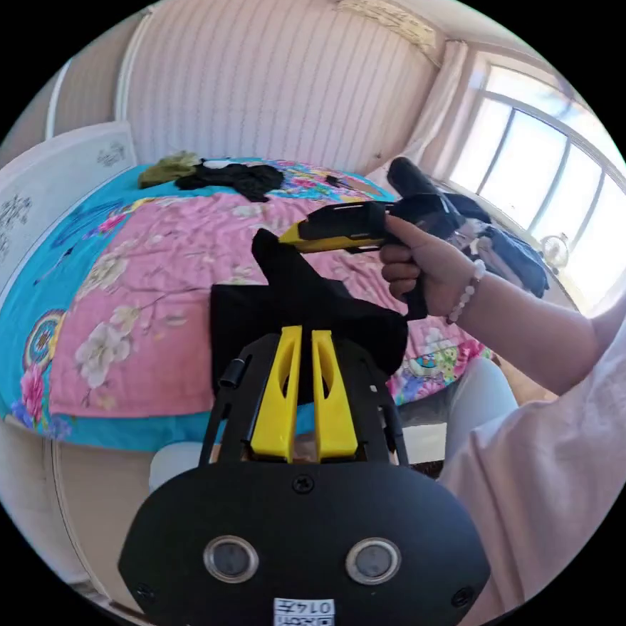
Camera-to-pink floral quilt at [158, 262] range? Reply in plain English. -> The camera's distance to the pink floral quilt at [158, 262] comes out to 47.6 cm.
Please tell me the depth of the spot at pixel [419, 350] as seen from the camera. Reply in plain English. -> In this image, the depth of the spot at pixel [419, 350] is roughly 50.4 cm.
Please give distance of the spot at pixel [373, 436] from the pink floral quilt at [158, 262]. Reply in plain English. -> The straight-line distance between the spot at pixel [373, 436] and the pink floral quilt at [158, 262] is 65.8 cm.
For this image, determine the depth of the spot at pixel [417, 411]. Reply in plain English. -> The estimated depth of the spot at pixel [417, 411] from the camera is 72.7 cm.
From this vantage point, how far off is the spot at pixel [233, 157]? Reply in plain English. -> Measured from the camera, the spot at pixel [233, 157] is 164.7 cm away.
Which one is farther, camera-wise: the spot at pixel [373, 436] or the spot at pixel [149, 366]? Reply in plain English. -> Of the spot at pixel [373, 436] and the spot at pixel [149, 366], the one farther from the camera is the spot at pixel [149, 366].
